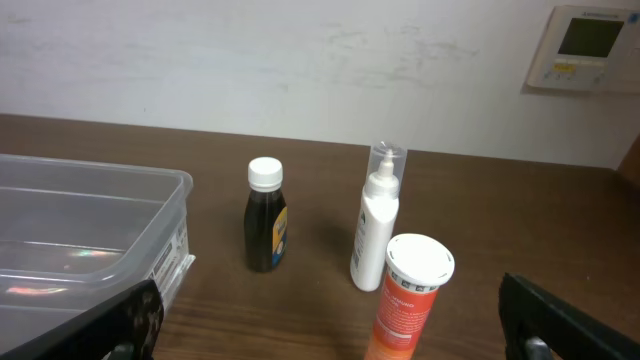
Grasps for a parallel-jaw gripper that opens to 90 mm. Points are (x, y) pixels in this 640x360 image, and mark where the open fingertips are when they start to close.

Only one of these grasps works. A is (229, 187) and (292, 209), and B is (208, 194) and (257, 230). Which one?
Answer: A

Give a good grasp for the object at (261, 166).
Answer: [[237, 196], [293, 195]]

